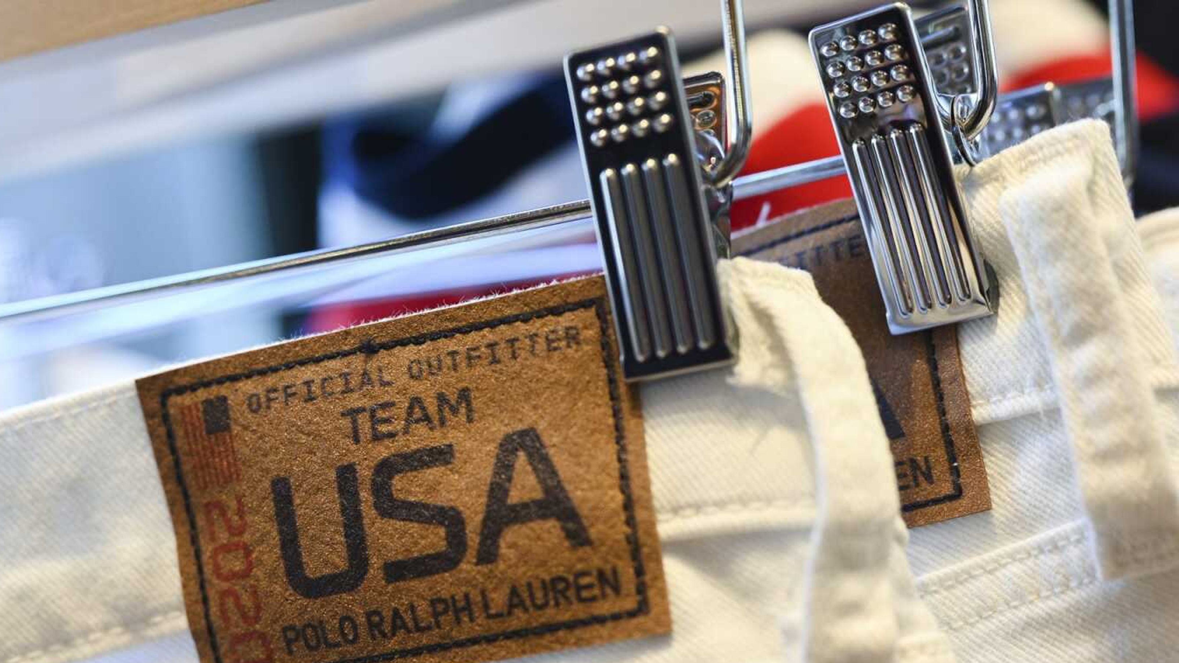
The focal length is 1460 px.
- the textured grip on clip at (x=650, y=204), width
Use inches.
= 0.6
- Longest visible extent of the black stitched border on label at (x=407, y=341)? Use inches.
= 2.4
- Can you estimate how long the textured grip on clip at (x=650, y=204) is? Use inches.
= 1.7
